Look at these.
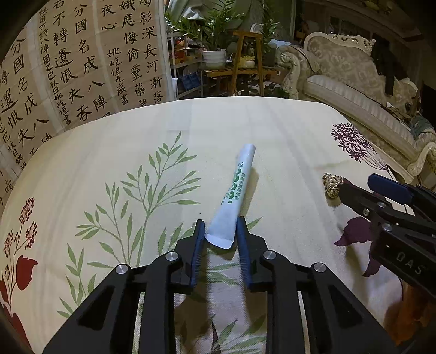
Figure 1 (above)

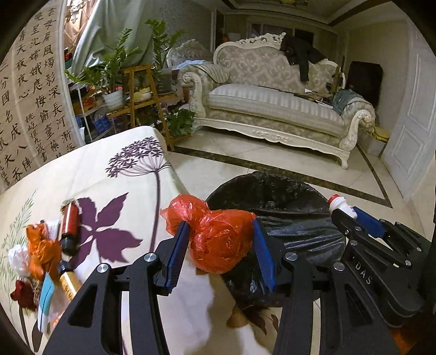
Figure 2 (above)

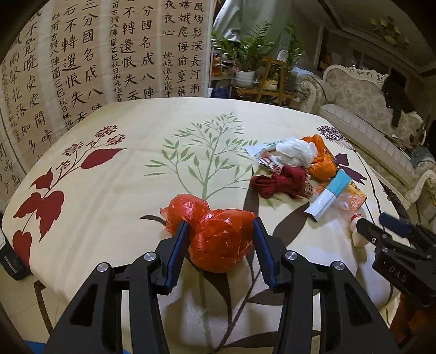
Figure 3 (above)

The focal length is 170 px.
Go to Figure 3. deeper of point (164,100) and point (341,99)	Point (341,99).
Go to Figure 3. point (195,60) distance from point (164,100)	64.3 centimetres.
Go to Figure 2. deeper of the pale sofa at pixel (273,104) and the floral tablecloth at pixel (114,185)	The pale sofa.
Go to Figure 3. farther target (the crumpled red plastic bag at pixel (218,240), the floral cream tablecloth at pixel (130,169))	The floral cream tablecloth.
